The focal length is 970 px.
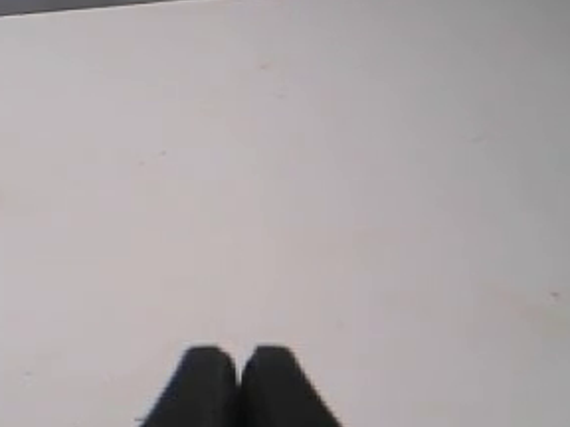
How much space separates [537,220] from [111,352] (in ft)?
0.656

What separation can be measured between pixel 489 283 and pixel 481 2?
0.287 m

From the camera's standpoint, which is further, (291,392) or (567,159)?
(567,159)

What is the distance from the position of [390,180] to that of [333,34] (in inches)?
6.65

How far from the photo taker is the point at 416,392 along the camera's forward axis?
366 mm

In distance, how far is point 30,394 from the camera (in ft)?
1.222

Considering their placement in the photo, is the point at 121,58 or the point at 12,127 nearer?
the point at 12,127

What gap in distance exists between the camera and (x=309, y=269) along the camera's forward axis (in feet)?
1.401

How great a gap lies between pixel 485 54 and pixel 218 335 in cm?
27.8

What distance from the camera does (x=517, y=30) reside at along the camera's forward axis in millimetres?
607

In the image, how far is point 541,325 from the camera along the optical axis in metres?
0.394

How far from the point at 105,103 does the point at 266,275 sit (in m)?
0.188

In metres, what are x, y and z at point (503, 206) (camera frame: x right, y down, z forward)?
(0.101, -0.003, 0.459)

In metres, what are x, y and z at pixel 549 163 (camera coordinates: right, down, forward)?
(0.129, -0.025, 0.488)

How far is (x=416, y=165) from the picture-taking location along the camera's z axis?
1.613ft

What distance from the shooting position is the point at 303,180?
1.590 ft

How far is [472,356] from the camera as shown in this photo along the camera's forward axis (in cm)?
38.0

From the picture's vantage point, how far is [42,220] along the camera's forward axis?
1.529 feet

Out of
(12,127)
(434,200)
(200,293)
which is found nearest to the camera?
(200,293)

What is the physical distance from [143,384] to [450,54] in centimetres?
30.7

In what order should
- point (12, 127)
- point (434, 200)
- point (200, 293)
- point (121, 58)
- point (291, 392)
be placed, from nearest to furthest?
point (291, 392), point (200, 293), point (434, 200), point (12, 127), point (121, 58)

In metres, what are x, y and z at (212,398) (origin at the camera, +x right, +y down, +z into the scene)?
(-0.007, 0.019, 0.101)
